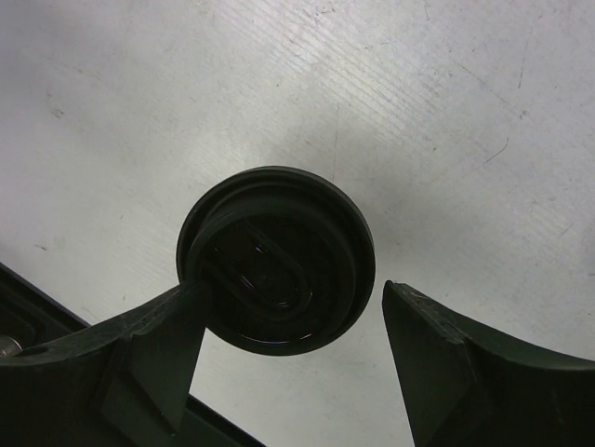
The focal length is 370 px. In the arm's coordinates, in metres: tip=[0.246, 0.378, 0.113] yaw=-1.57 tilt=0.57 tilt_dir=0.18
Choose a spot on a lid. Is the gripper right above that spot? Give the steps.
Lid: pixel (276, 272)
Where the gripper would land: (288, 268)
Offset right in the image ≈ -0.005 m
Offset up in the image ≈ -0.002 m
Image right, in the arm's axes = (cos(yaw), sin(yaw)) = (cos(-1.57), sin(-1.57)) = (0.001, -1.000)
Image up, in the arm's axes = (-sin(yaw), cos(yaw)) = (1.000, 0.001)
Move = offset right × image right + offset up × image up = -0.005 × (0.001, -1.000) + (-0.002) × (1.000, 0.001) = (-0.002, 0.005) m
New position = tip + move = (0.246, 0.378) + (-0.002, 0.005) = (0.244, 0.383) m
Length of the move = √((-0.002)² + 0.005²) = 0.005 m
Lined up (within 0.02 m)? 0.005 < 0.02, so yes
